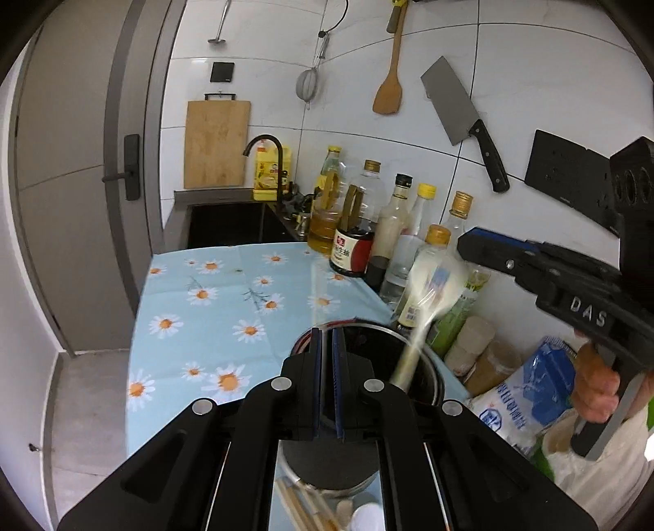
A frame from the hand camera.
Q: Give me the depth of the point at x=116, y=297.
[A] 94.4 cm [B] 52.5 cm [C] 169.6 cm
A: A
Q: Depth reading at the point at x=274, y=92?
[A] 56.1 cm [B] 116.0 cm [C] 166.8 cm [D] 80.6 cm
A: D
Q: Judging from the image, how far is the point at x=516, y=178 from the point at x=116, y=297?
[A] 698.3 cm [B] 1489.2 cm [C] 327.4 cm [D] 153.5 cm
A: D
